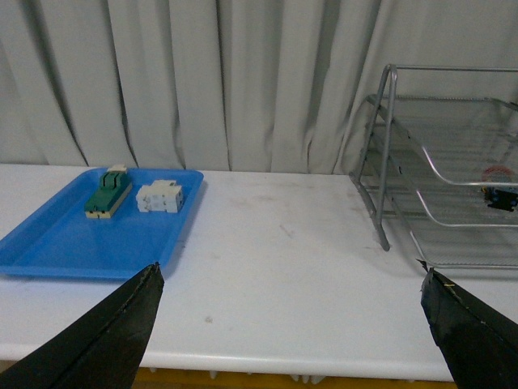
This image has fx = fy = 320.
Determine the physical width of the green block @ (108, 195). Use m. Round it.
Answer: 0.06m
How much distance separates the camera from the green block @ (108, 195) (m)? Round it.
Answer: 0.61m
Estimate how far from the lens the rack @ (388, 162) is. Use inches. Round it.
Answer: 21in
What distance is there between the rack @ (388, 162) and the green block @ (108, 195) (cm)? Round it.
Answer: 51cm
